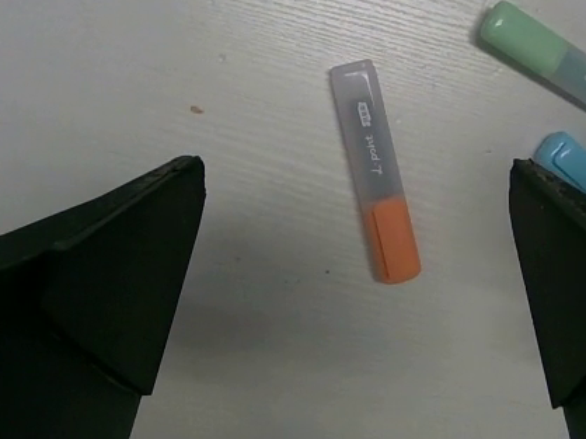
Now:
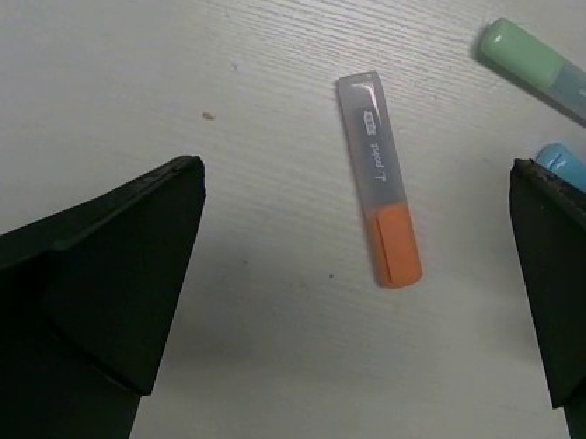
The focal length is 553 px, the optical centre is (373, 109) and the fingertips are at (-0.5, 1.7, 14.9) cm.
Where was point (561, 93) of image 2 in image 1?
[565, 79]
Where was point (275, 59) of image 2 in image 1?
[265, 48]
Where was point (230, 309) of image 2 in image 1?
[225, 305]
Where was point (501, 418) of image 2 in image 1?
[503, 414]
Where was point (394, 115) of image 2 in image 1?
[390, 105]
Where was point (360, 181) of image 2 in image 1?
[356, 174]
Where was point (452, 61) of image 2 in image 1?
[450, 47]
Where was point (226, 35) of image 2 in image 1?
[213, 24]
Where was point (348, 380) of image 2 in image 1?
[348, 376]
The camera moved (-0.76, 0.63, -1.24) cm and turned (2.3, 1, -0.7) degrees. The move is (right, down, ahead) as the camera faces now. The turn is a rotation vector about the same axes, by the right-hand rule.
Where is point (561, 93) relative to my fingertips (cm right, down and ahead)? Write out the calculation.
In image 1: (565, 79)
Lens distortion: small
With the camera's turn undone = (565, 79) rotated by (-2.3, -1, 0.7) degrees = (554, 104)
Disparity in y = 104 - 93 = 11 px
Pixels from centre = 104 - 109 = -5 px
Depth = (focal length · move down - pixels from centre · move ahead) / disparity = (553 · 0.63 - (-5) · (-1.24)) / 11 = (348.39 - 6.2) / 11 = 342.19 / 11 = 31.1 cm
Right of the camera = (x - centre x) · depth / focal length = (561 - 373) · 31.1 / 553 = 10.6 cm
Down from the camera = (y - centre y) · depth / focal length = (93 - 109) · 31.1 / 553 = -0.9 cm
Offset = (right, down, depth) - fingertips = (10.6, -0.9, 31.1) - (-0.5, 1.7, 14.9) = (11.1, -2.6, 16.2) cm
Between the fingers? no
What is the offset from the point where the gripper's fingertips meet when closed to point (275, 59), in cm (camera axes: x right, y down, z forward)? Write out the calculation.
In image 1: (265, 48)
Lens distortion: small
With the camera's turn undone = (265, 48) rotated by (-2.3, -1, 0.7) degrees = (256, 69)
Disparity in x = 256 - 275 = -19 px
Pixels from centre = 256 - 373 = -117 px
Depth = (focal length · move right - pixels from centre · move ahead) / disparity = (553 · (-0.76) - (-117) · (-1.24)) / (-19) = (-420.28 - 145.08) / (-19) = -565.36 / (-19) = 29.8 cm
Right of the camera = (x - centre x) · depth / focal length = (275 - 373) · 29.8 / 553 = -5.3 cm
Down from the camera = (y - centre y) · depth / focal length = (59 - 109) · 29.8 / 553 = -2.7 cm
Offset = (right, down, depth) - fingertips = (-5.3, -2.7, 29.8) - (-0.5, 1.7, 14.9) = (-4.8, -4.4, 14.9) cm
Between the fingers? no
